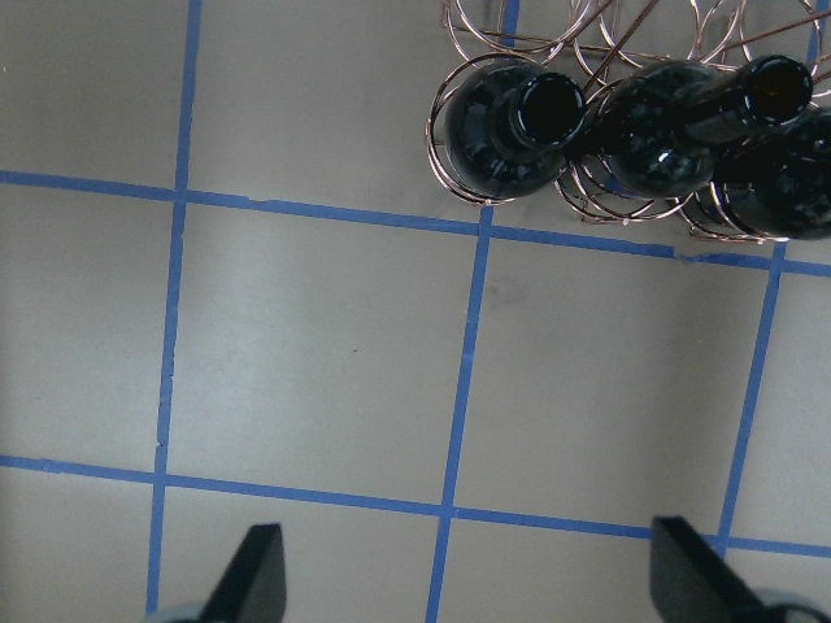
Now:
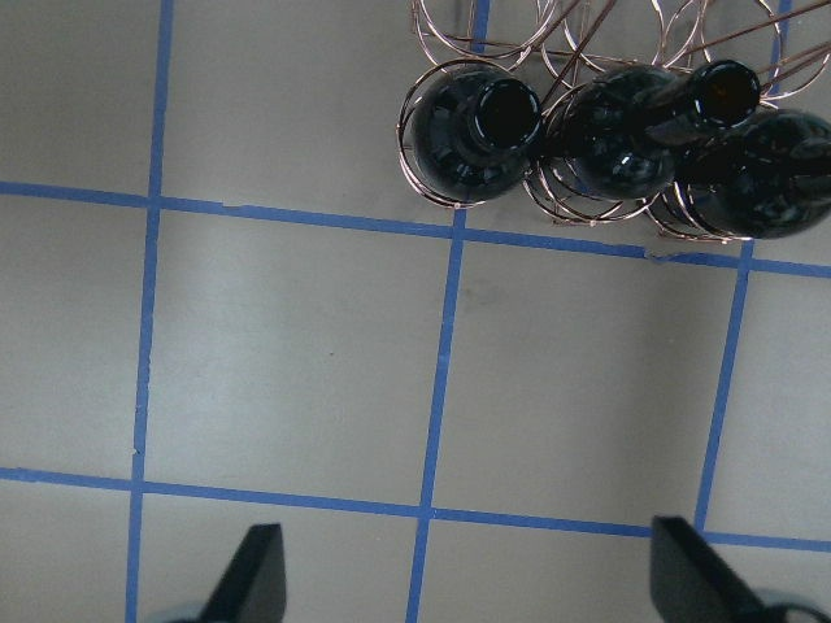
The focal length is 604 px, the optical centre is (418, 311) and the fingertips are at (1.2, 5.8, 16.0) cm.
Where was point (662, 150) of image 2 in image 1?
[702, 147]
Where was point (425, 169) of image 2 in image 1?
[457, 164]
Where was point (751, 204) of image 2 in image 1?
[791, 204]
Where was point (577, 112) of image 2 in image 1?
[613, 108]
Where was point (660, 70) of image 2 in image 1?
[701, 66]
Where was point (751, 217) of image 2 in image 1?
[791, 217]
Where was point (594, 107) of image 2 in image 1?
[631, 103]
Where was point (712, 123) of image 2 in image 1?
[761, 121]
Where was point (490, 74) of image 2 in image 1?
[525, 69]
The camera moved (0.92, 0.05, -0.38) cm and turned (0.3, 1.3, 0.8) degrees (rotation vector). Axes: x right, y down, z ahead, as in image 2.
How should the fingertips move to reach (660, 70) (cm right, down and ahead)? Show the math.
In image 1: (701, 66)
Lens distortion: small
Corrected for the turn = (701, 66) rotated by (-0.3, -1.3, -0.8) degrees = (681, 68)
Shift in x = 681 - 660 = 21 px
Pixels from centre = 681 - 418 = 263 px
Depth = (focal length * move right - pixels from centre * move ahead) / shift = (604 * 0.92 - 263 * (-0.38)) / 21 = (555.68 - (-99.94)) / 21 = 655.62 / 21 = 31.2 cm
Right of the camera = (x - centre x) * depth / focal length = (660 - 418) * 31.2 / 604 = 12.5 cm
Down from the camera = (y - centre y) * depth / focal length = (70 - 311) * 31.2 / 604 = -12.4 cm
From the fingertips = (right, down, depth) - fingertips = (12.5, -12.4, 31.2) - (1.2, 5.8, 16.0) = (11.3, -18.2, 15.2) cm
Between the fingers? no
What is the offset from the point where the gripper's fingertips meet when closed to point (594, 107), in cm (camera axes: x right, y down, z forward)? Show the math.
In image 1: (631, 103)
Lens distortion: small, but the parallax is too slight for a reliable depth
Estimated depth ≈ 32.2 cm
Right of the camera = (x - centre x) * depth / focal length = (594 - 418) * 32.2 / 604 = 9.4 cm
Down from the camera = (y - centre y) * depth / focal length = (107 - 311) * 32.2 / 604 = -10.9 cm
From the fingertips = (right, down, depth) - fingertips = (9.4, -10.9, 32.2) - (1.2, 5.8, 16.0) = (8.2, -16.7, 16.2) cm
Between the fingers? no
